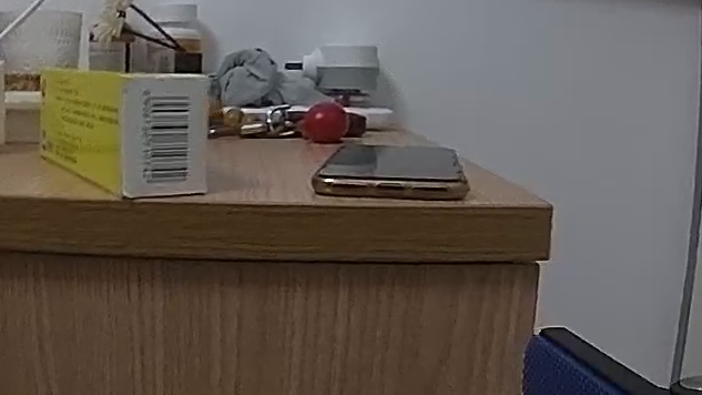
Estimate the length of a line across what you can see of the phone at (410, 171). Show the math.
Real size ≈ 6.9 cm
Edges: (319, 168), (465, 173)
Apparent size = √((465 - 319)² + (173 - 168)²) = 146 px
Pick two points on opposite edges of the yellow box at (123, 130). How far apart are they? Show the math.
Real size ≈ 5.2 cm
Edges: (121, 197), (126, 73)
Apparent size = √((126 - 121)² + (197 - 73)²) = 124 px
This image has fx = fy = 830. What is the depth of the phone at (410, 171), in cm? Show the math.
Depth = focal length · real size / apparent size = 830 · 6.9 / 146 = 39.2 cm
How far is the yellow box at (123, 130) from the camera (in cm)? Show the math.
Depth = focal length · real size / apparent size = 830 · 5.2 / 124 = 34.8 cm
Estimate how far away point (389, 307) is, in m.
0.36
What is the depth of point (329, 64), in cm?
74.9
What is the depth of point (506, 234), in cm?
34.9
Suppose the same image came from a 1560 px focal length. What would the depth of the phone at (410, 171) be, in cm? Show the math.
Depth = focal length · real size / apparent size = 1560 · 6.9 / 146 = 73.7 cm
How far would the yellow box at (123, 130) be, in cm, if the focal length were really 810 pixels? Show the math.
Depth = focal length · real size / apparent size = 810 · 5.2 / 124 = 34.0 cm
